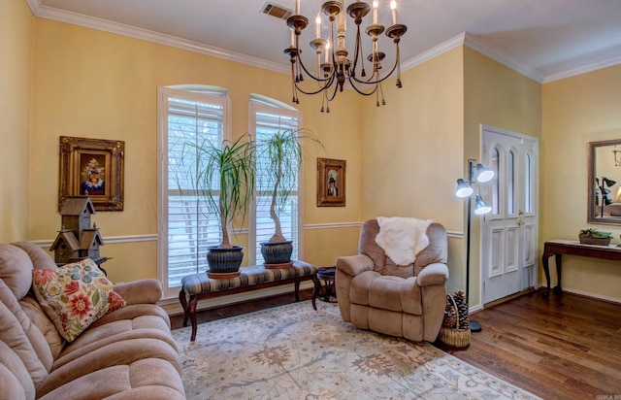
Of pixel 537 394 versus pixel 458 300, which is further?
pixel 458 300

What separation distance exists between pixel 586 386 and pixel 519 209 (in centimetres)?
235

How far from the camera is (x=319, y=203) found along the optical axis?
4.23 metres

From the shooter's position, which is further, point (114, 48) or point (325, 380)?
point (114, 48)

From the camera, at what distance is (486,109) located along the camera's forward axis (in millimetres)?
3424

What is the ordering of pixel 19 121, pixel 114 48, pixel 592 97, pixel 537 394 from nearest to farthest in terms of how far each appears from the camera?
pixel 537 394
pixel 19 121
pixel 114 48
pixel 592 97

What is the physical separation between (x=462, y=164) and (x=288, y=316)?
246 cm

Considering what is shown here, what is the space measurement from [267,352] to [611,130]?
471 cm

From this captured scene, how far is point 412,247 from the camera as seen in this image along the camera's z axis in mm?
3178

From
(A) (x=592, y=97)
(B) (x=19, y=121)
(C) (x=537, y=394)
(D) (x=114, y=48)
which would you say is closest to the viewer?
(C) (x=537, y=394)

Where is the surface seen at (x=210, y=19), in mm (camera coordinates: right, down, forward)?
(-976, -1750, 2908)

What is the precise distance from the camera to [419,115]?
3.68 m

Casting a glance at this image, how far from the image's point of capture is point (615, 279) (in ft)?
11.9

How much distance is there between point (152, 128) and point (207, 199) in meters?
0.93

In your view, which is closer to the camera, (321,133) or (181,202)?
(181,202)

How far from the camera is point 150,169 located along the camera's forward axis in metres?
3.16

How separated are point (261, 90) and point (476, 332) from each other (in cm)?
357

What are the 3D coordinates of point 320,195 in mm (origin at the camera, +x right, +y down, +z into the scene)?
(144, -62, 4230)

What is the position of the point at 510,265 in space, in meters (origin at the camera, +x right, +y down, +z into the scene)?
(2.51, 0.82, 3.75)

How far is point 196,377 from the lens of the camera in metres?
2.10

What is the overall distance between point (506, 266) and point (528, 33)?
2.62m

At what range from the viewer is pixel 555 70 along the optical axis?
397 cm

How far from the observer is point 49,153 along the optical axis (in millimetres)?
2721
